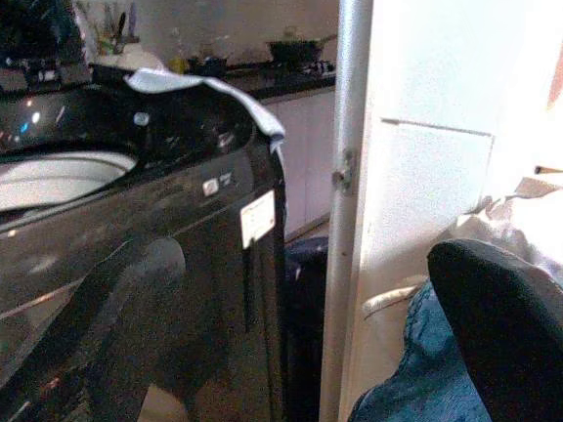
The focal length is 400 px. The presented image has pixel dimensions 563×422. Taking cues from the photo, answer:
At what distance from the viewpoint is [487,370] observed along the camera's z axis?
3.16 inches

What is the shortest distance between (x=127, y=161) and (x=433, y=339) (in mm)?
524

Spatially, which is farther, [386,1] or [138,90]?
[138,90]

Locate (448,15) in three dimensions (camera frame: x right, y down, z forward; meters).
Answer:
(0.161, -0.189, 0.383)

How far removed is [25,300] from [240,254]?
0.744 ft

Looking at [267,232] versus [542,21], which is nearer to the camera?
[542,21]

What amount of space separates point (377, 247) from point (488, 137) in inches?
7.77

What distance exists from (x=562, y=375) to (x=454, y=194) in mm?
406

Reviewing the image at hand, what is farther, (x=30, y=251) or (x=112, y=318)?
(x=30, y=251)

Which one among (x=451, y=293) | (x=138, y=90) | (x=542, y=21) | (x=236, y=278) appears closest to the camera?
(x=451, y=293)

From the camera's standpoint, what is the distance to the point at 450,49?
0.39 metres

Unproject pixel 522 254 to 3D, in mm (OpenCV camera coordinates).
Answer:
(188, 34, 309)

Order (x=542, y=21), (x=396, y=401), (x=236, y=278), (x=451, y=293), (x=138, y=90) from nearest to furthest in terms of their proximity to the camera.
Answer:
(x=451, y=293), (x=396, y=401), (x=542, y=21), (x=236, y=278), (x=138, y=90)

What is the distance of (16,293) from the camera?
0.28m

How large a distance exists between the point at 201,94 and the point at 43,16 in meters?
0.28

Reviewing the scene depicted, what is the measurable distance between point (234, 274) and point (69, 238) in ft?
0.66

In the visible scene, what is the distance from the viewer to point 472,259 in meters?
0.09

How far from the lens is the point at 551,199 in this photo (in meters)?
0.34

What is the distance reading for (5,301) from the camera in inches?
10.91

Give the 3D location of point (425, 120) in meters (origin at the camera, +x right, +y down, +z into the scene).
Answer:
(0.156, -0.097, 0.430)

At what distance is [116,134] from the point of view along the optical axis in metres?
0.64

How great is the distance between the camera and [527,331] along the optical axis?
0.07 m

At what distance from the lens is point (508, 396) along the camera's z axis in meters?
0.07
